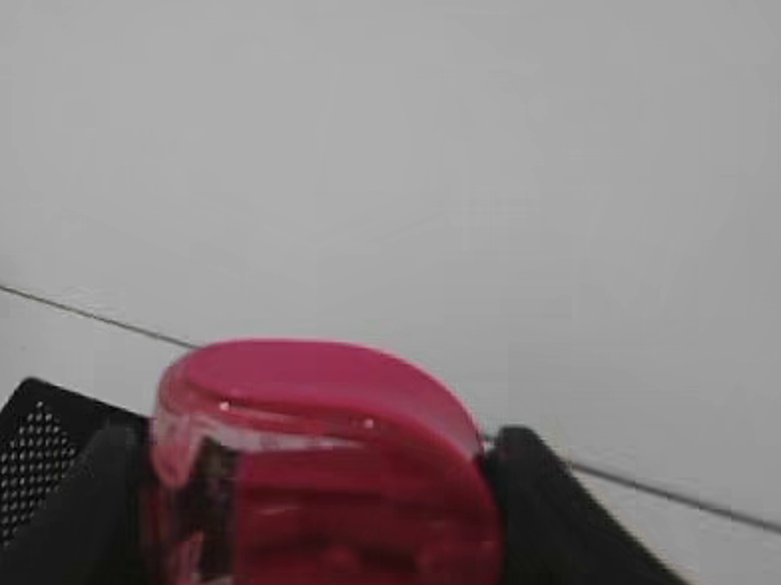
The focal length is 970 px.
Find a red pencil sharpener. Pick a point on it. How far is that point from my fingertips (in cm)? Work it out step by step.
Where the fingertips would meet: at (311, 453), depth ≈ 12.1 cm
Red pencil sharpener: at (323, 510), depth ≈ 10.5 cm
Ahead = object depth - fingertip depth = 10.5 - 12.1 = -1.6 cm
Right of the fingertips ≈ 0.1 cm
Down from the fingertips ≈ 0.3 cm
Distance = √(ahead² + right² + down²) = √((-1.6)² + 0.1² + 0.3²) = 1.6 cm
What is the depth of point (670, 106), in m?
0.392
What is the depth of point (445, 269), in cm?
35.0
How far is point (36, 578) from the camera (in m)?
0.084
